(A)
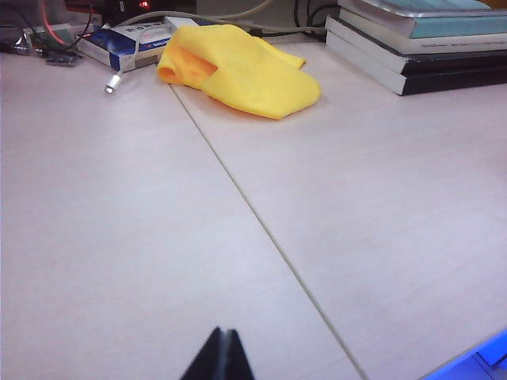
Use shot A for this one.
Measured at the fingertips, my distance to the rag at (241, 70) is 397 millimetres.
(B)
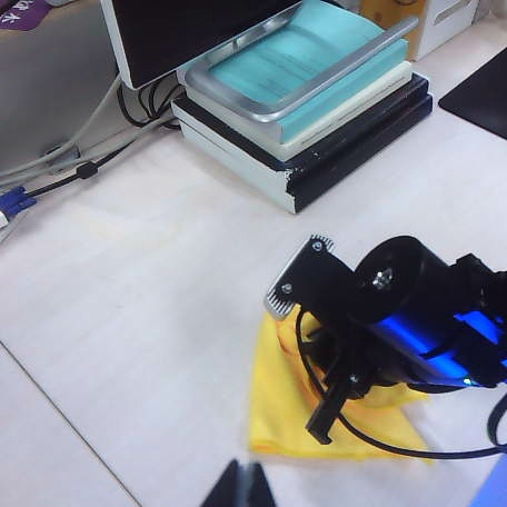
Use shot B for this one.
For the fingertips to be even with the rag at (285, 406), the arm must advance 269 millimetres.
